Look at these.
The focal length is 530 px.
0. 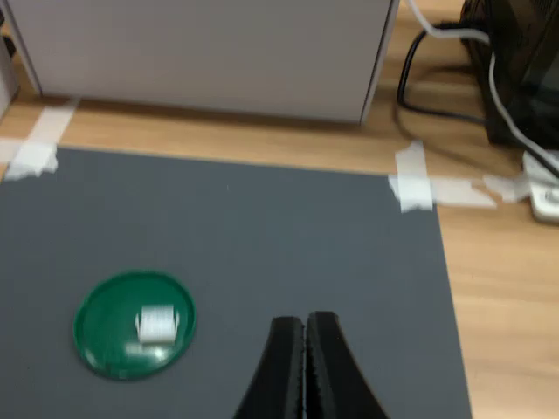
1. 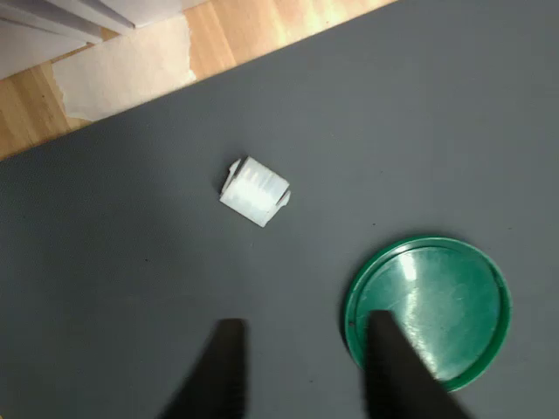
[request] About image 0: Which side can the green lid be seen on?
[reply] Left
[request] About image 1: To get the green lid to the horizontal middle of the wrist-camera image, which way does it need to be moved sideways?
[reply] Left
